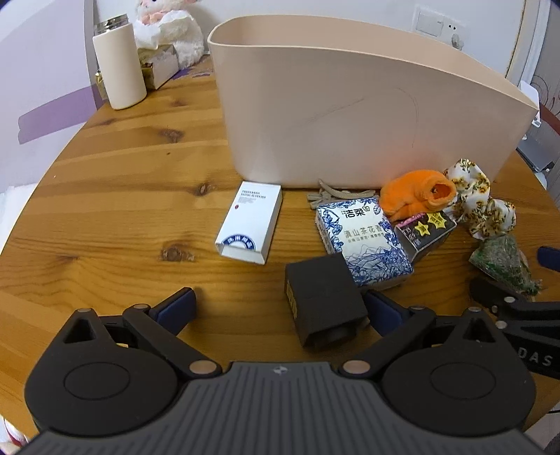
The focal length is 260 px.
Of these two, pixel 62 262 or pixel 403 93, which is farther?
pixel 62 262

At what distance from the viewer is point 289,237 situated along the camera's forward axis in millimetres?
181

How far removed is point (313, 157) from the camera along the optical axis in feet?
0.563

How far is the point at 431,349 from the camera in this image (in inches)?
2.37

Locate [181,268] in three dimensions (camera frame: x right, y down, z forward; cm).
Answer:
(-6.6, 2.8, 16.5)

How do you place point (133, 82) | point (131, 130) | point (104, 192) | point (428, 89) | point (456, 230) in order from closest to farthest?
point (428, 89)
point (456, 230)
point (104, 192)
point (131, 130)
point (133, 82)

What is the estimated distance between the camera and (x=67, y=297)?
14.3cm

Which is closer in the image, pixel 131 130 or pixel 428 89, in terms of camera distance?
pixel 428 89

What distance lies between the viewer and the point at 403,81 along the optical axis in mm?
119

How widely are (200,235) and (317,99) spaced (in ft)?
0.394

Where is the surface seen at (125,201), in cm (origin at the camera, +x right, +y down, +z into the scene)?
(-13.8, -2.3, 20.3)

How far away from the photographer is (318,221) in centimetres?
17.0

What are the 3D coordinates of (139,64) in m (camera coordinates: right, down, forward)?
(-0.219, -0.253, 0.303)

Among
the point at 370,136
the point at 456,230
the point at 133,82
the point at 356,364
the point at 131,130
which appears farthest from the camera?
the point at 133,82

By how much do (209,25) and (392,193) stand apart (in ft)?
1.889

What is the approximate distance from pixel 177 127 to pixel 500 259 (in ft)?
1.128

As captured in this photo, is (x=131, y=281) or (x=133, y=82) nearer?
(x=131, y=281)

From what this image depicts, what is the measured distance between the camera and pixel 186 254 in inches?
6.75

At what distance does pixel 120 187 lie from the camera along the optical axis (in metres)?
0.214

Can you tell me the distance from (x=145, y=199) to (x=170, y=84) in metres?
0.287

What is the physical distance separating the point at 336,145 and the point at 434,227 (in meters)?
0.088

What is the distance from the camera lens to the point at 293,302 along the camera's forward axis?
0.131 meters

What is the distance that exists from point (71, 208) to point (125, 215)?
0.252 feet
